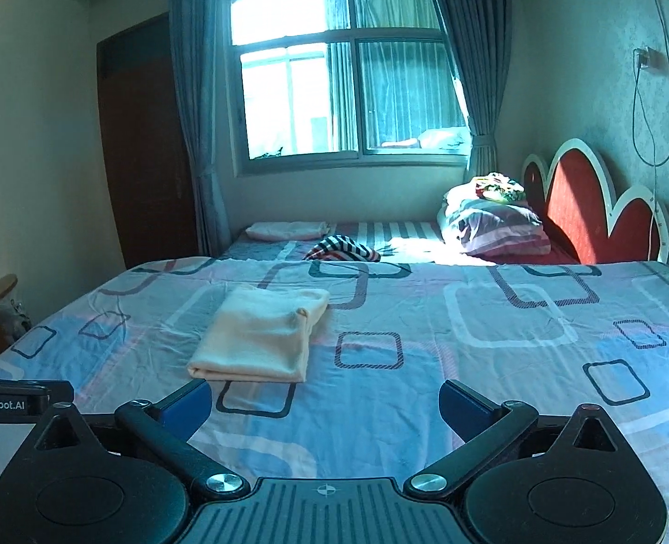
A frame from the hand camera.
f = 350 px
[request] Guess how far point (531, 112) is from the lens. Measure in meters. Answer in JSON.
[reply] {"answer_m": 1.92}
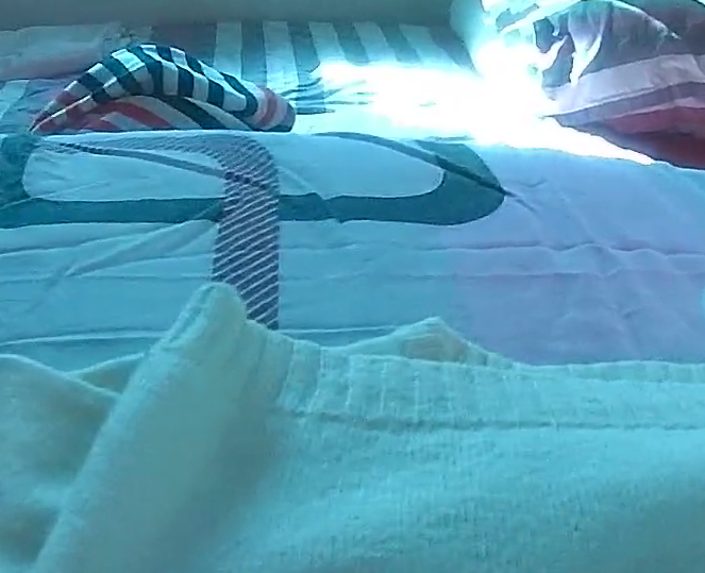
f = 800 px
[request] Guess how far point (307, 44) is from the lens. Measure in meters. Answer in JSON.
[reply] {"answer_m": 1.61}
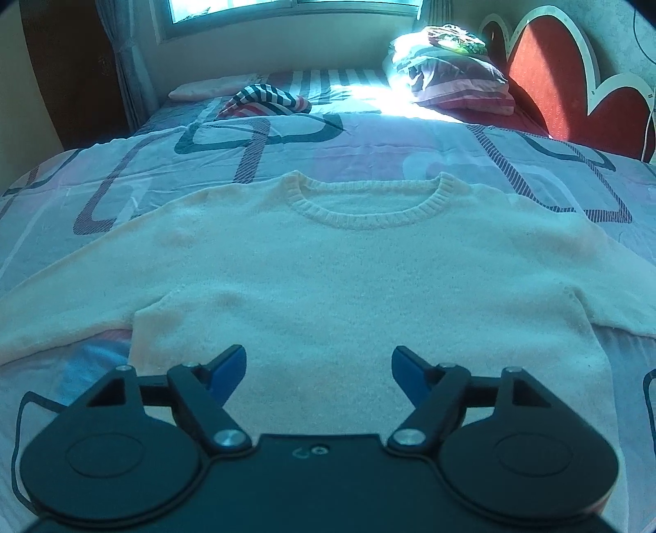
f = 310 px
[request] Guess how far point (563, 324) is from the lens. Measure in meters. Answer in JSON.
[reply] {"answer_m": 0.19}
